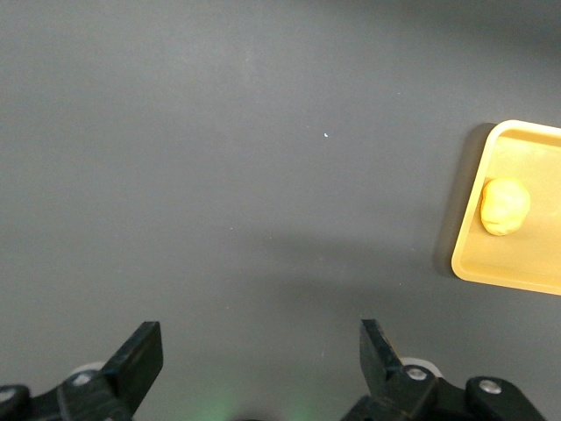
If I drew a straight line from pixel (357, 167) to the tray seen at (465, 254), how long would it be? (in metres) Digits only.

0.243

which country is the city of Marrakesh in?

Morocco

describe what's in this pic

A yellow tray holding a rounded yellow lump sits at the right edge of a grey surface, with two black gripper fingers at the bottom.

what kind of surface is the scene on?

plain grey flat surface

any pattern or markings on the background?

It's mostly plain, with a few tiny light specks scattered on it.

